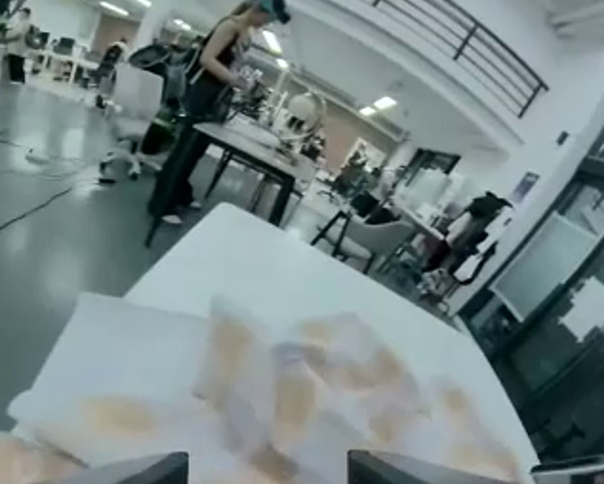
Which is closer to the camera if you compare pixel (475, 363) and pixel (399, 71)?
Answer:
Pixel (475, 363).
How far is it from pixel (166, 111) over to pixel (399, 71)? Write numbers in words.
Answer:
Three hundred forty-eight centimetres.
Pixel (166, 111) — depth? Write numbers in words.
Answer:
One hundred seventy-seven centimetres.
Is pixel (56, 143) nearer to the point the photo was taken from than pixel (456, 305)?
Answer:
Yes.
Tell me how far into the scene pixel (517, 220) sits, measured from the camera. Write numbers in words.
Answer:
Three hundred seventeen centimetres.
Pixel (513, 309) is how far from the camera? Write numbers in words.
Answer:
Two hundred ninety-two centimetres.
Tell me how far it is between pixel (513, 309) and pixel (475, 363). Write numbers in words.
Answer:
Three hundred sixteen centimetres.
